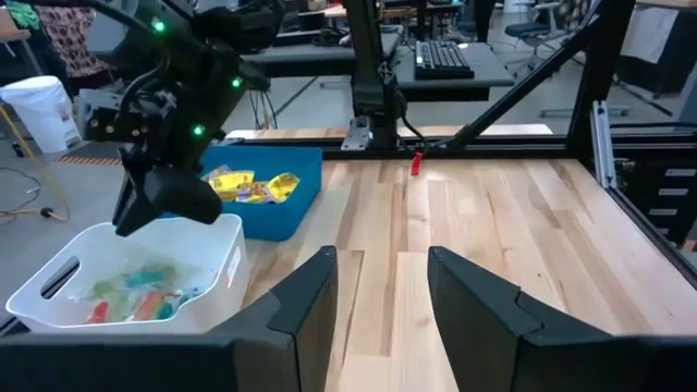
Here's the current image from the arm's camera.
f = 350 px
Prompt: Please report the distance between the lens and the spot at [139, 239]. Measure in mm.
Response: Roughly 433 millimeters from the viewpoint.

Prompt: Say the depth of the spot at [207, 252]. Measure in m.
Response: 0.440 meters.

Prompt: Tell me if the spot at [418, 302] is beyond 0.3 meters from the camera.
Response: yep

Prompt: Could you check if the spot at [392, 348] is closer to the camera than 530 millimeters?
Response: yep

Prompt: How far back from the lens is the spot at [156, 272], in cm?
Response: It's roughly 43.6 centimeters from the lens.

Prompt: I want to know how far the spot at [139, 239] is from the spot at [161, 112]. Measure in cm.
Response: Straight line: 19.8 centimeters.

